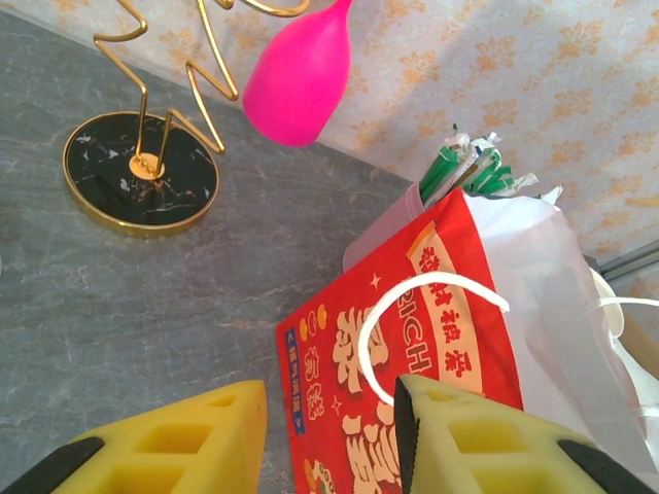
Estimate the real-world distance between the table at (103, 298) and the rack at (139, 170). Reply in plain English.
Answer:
The table at (103, 298) and the rack at (139, 170) are 5.6 inches apart.
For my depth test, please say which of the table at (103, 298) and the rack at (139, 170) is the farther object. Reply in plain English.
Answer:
Of the table at (103, 298) and the rack at (139, 170), the more distant from the viewpoint is the rack.
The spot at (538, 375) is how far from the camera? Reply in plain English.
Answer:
The range from the camera to the spot at (538, 375) is 12.1 inches.
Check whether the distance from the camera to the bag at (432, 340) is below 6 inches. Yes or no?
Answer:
no
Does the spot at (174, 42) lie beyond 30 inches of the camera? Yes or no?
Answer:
no
